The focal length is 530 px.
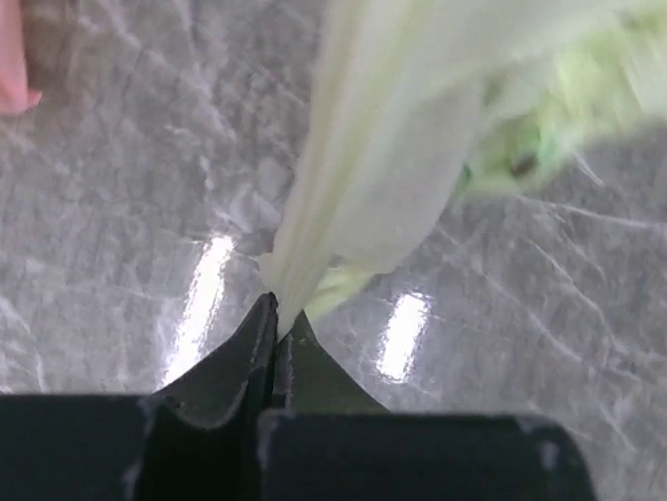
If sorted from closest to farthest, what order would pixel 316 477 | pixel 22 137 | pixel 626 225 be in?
pixel 316 477 → pixel 22 137 → pixel 626 225

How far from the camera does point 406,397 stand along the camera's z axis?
0.961 feet

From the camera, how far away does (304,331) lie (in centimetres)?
11.4

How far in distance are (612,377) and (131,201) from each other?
0.927 ft

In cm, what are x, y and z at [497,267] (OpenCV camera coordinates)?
(8.9, 0.9, 29.1)

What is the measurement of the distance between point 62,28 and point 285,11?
0.381ft

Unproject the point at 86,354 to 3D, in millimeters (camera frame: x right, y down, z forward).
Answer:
(-134, 56, 276)

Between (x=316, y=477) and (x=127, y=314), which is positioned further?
(x=127, y=314)

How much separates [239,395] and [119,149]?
0.741ft

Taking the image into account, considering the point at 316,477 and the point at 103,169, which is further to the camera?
the point at 103,169

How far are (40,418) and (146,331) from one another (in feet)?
0.86

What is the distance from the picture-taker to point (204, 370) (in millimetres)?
91

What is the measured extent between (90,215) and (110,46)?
0.09 m

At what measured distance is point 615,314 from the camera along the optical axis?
299 mm

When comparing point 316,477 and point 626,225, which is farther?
point 626,225

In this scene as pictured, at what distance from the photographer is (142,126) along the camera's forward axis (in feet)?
0.88

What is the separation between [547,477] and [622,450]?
33.0 cm

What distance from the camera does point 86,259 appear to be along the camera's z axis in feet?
0.89

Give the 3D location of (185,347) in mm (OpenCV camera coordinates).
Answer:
(-80, 53, 280)

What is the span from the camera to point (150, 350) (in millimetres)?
279

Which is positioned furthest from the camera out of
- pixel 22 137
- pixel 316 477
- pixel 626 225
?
pixel 626 225

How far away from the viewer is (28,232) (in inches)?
10.54

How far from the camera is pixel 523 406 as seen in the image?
29.9 centimetres
